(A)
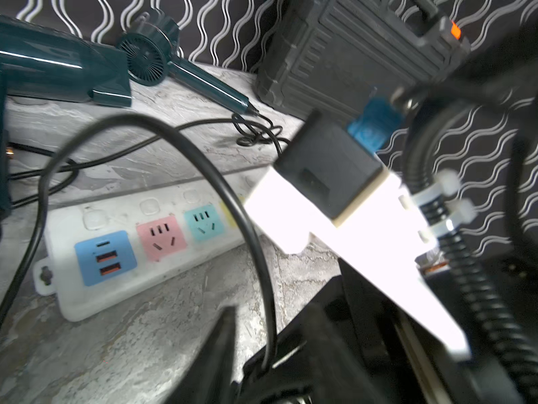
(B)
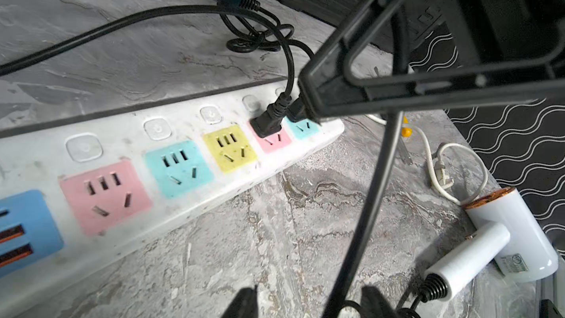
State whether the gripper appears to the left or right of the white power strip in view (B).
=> right
